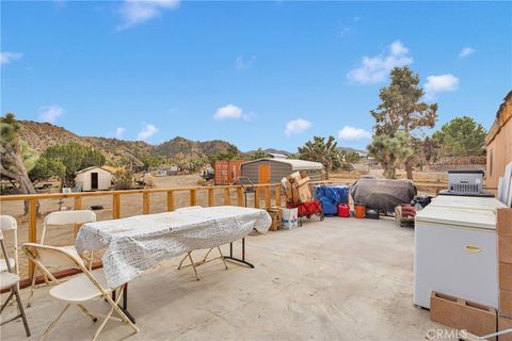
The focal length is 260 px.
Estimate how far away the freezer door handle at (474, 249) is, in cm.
208.6
